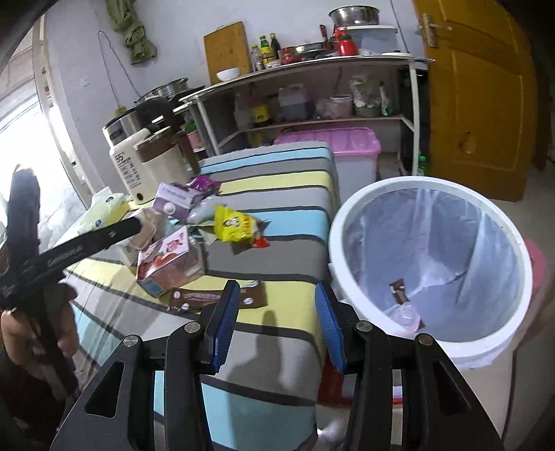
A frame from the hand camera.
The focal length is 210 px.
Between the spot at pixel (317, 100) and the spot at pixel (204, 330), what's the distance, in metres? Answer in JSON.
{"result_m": 1.293}
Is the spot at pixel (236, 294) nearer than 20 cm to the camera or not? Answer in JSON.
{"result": true}
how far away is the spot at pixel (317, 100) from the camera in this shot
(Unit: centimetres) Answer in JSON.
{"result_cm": 105.0}
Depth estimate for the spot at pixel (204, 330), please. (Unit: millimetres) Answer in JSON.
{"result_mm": 77}
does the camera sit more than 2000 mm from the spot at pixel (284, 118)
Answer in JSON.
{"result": false}
